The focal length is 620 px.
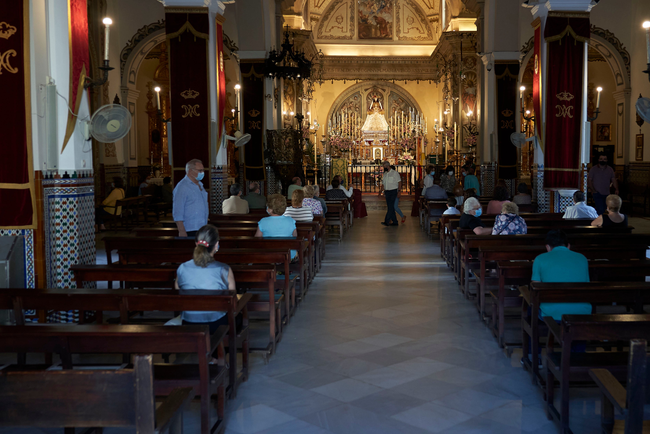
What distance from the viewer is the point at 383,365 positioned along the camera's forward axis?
456 centimetres

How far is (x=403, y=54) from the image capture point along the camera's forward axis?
88.6 ft

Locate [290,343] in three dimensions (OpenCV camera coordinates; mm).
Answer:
(-276, 1033, 5212)

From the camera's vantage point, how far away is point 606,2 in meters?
15.1

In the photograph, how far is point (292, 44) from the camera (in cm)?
1461

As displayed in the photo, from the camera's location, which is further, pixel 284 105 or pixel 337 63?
pixel 337 63

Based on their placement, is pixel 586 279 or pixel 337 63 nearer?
pixel 586 279

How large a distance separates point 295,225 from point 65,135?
256 centimetres

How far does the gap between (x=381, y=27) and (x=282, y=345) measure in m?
24.1

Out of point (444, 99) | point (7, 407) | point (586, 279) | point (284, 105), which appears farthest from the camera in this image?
point (444, 99)

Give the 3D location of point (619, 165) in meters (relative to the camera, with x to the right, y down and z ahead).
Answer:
(8.14, -1.41, 16.68)

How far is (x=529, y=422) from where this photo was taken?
3.52 metres

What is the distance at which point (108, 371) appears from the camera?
2.21m

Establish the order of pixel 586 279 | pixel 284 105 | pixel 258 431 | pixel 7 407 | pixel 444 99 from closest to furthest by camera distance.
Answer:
pixel 7 407
pixel 258 431
pixel 586 279
pixel 284 105
pixel 444 99

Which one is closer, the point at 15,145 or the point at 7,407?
the point at 7,407

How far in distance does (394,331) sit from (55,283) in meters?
2.93

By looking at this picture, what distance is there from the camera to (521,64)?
50.3 feet

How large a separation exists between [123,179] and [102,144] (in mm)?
1368

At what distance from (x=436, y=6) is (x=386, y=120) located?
5.34 meters

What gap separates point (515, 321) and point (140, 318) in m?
3.47

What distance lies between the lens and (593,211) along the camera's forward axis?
26.5ft

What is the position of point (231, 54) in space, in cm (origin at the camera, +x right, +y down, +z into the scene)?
(-250, -441, 1700)

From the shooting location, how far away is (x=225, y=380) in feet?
13.0
